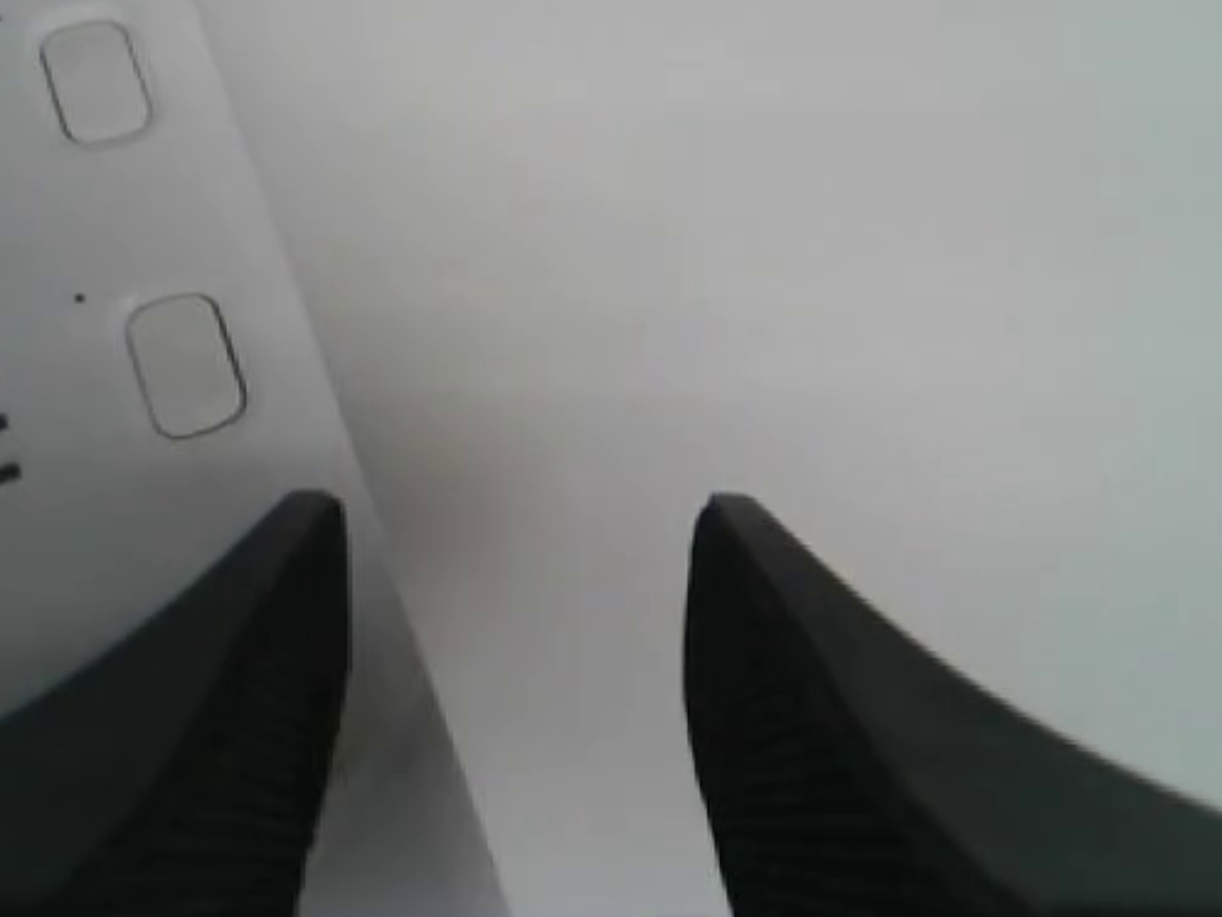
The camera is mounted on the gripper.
[request] If the switch located at (188, 368) is the target, which direction of camera turn would worsen the aim, right or left?
A: left B: right
[reply] B
[request] If the image were rotated by four quarter turns, would the switch located at (188, 368) sit on the left or right?
A: left B: right
[reply] A
